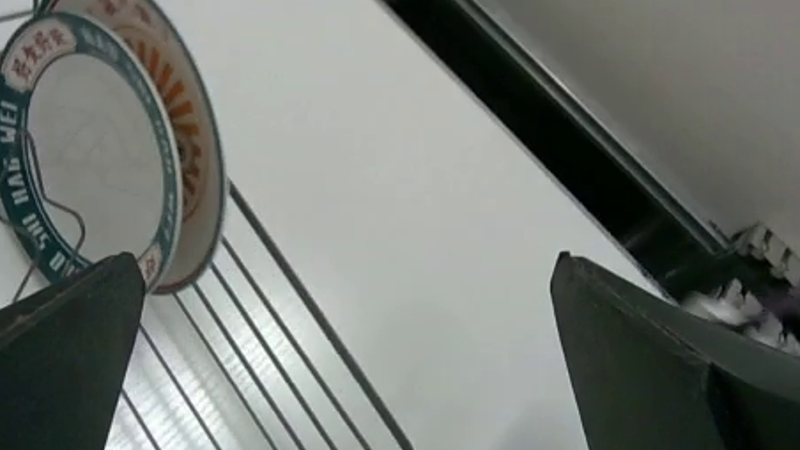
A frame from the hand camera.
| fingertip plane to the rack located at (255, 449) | 82 mm. |
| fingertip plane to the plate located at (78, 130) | 224 mm. |
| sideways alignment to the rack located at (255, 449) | 73 mm to the left. |
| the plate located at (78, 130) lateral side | Left. |
